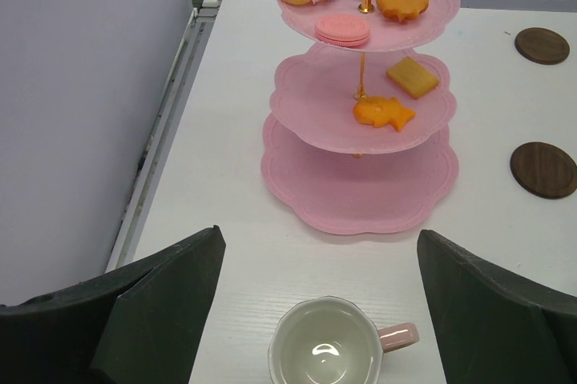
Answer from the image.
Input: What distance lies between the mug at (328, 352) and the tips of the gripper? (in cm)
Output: 18.4
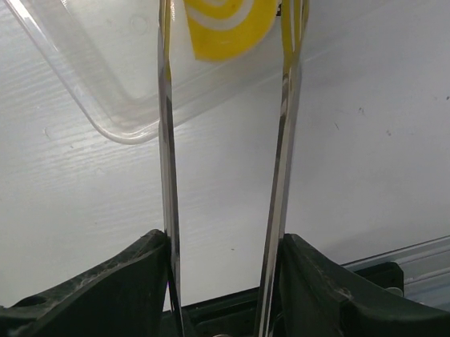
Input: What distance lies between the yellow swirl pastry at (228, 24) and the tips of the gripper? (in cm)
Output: 10.1
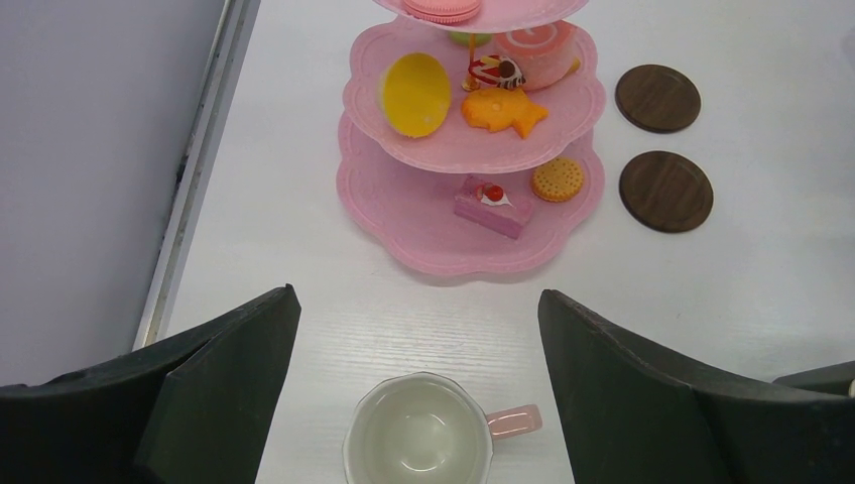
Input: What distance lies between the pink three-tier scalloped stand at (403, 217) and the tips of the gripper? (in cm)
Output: 27.2
